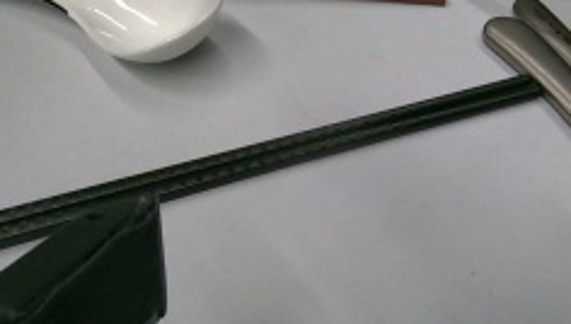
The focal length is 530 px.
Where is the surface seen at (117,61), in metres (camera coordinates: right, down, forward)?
(-0.064, -0.039, 0.217)

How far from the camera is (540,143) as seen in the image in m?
0.16

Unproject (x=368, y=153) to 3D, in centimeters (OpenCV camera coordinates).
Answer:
(2.7, -0.3, 16.9)

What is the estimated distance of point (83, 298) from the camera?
0.215 ft

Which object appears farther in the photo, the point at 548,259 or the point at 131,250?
the point at 548,259

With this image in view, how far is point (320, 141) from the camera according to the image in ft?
0.57

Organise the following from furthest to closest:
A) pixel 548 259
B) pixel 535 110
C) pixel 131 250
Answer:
pixel 535 110 → pixel 548 259 → pixel 131 250

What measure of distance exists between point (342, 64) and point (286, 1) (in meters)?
0.05

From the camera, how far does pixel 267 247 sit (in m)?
0.15

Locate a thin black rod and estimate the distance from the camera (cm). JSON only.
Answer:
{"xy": [211, 168], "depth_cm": 17.3}

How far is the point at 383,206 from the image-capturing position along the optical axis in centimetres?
15.5

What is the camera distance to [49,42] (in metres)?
0.23

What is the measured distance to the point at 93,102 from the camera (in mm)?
204

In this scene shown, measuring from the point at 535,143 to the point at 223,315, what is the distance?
0.11 metres

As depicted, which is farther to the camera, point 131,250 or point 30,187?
point 30,187

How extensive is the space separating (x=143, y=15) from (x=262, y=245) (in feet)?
0.36

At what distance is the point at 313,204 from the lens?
16.0cm

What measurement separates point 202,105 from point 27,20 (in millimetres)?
103
